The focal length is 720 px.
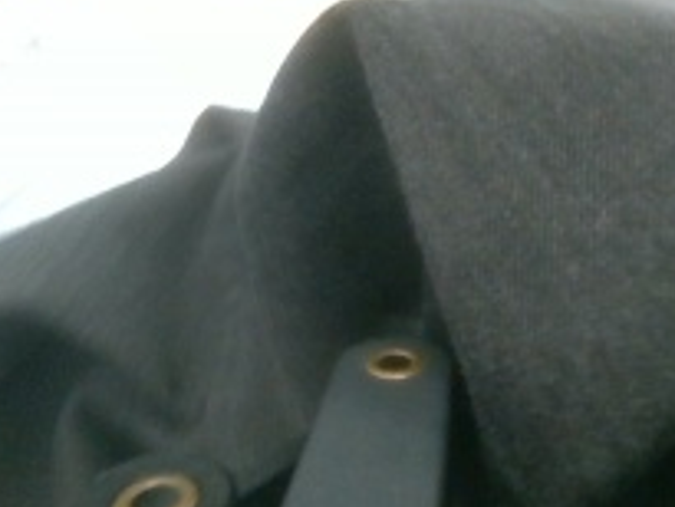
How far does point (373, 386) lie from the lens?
0.243ft

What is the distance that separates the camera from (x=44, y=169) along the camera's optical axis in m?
0.444

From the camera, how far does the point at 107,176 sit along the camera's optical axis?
1.419 ft

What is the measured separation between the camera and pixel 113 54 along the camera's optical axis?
0.514 metres

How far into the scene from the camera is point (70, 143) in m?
0.456

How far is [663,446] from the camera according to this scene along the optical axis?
0.216ft

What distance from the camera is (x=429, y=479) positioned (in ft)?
0.195

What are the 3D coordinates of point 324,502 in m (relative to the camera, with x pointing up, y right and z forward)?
(-0.019, -0.001, 0.058)

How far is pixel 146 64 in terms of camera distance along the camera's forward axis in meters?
0.501

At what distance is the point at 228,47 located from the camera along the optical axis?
19.64 inches
